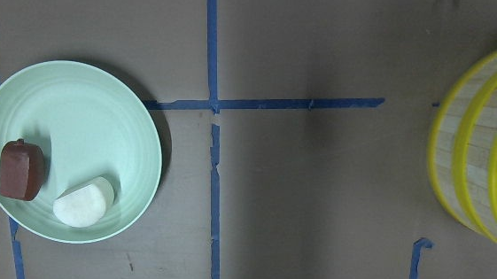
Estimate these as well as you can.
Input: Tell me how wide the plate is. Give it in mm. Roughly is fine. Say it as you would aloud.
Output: one hundred ninety-six millimetres
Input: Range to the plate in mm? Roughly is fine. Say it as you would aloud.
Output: four hundred fifty-five millimetres
